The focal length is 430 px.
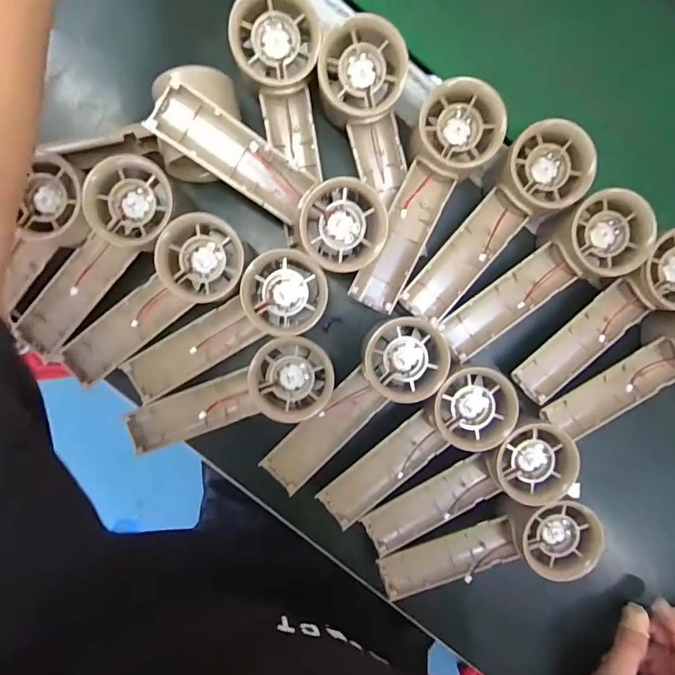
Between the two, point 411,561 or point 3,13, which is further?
point 411,561

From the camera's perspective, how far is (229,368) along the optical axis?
31.9 cm

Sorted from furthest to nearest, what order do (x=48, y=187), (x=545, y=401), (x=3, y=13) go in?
(x=545, y=401), (x=48, y=187), (x=3, y=13)

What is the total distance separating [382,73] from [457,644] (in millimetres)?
462

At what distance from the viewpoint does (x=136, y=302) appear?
12.29 inches

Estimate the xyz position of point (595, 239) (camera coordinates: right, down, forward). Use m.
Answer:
(0.180, -0.068, 0.302)

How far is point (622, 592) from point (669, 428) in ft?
0.508

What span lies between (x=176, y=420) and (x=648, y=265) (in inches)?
13.75

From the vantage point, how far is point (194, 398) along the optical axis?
320mm

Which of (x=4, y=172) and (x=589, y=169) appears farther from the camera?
(x=589, y=169)

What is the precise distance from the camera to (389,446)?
329 millimetres

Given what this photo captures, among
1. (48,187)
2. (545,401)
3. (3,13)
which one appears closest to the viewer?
(3,13)

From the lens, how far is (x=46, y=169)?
0.285m

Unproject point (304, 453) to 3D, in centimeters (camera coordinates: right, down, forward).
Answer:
(-2.5, 8.7, 32.4)

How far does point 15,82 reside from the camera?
221mm

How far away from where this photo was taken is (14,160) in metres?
0.227

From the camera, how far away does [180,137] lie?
26.9cm

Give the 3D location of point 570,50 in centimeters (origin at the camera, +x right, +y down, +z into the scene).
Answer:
(27.1, -33.3, 50.6)

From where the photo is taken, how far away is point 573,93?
0.511 metres

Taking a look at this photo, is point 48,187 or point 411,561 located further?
point 411,561

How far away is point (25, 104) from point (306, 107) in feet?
0.549

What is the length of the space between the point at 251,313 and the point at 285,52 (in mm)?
173

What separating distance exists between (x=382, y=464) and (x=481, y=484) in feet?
0.245
